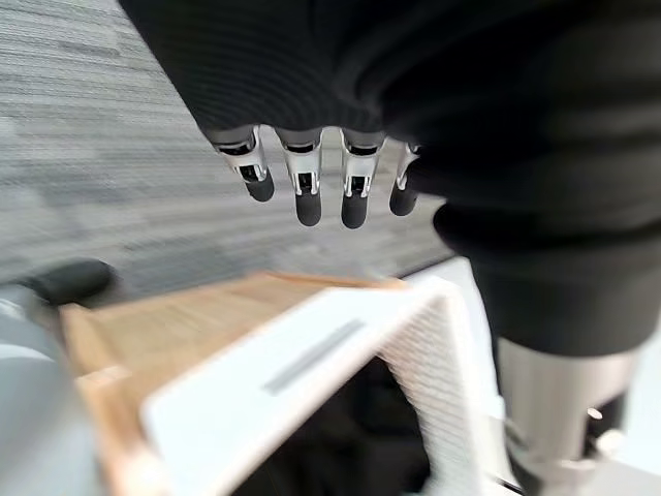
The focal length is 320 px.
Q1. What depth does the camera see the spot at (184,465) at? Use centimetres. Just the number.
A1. 17.4

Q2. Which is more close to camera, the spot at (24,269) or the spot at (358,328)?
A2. spot at (358,328)

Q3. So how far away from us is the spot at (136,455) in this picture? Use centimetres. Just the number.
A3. 20.4

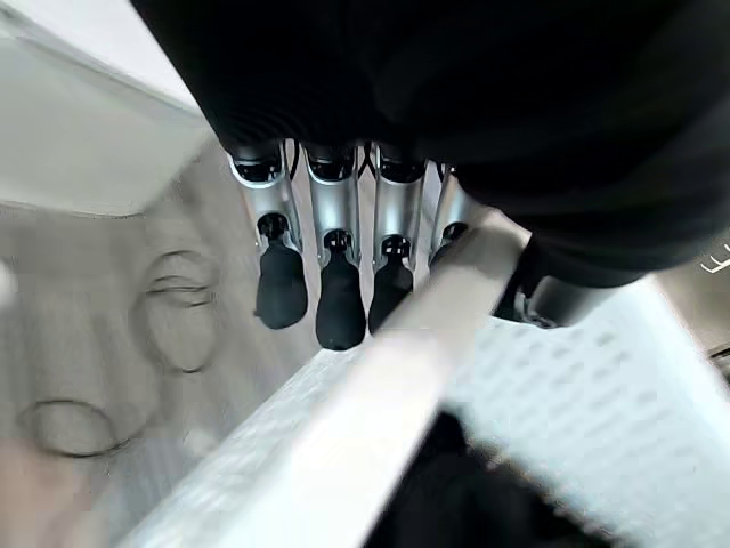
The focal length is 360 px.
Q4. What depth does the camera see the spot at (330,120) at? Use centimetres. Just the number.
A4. 6.7

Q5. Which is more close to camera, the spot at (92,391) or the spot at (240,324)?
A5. spot at (92,391)

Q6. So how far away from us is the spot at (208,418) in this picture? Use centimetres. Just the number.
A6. 68.2

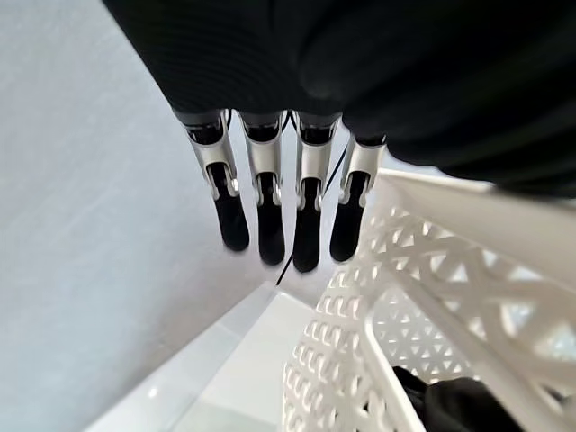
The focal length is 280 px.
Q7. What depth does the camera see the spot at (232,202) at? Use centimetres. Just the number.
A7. 12.3

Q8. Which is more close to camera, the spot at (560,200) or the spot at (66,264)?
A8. spot at (560,200)

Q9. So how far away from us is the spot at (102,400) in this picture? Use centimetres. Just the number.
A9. 56.5

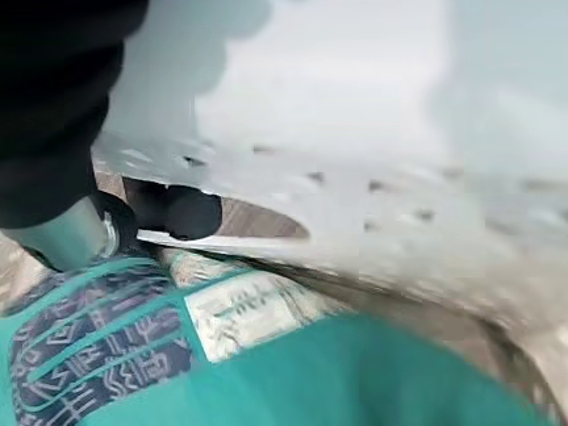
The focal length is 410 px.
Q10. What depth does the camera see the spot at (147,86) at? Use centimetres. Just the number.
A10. 6.1

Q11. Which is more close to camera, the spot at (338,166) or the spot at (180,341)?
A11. spot at (338,166)

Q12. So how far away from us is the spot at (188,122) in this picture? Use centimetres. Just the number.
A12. 6.2

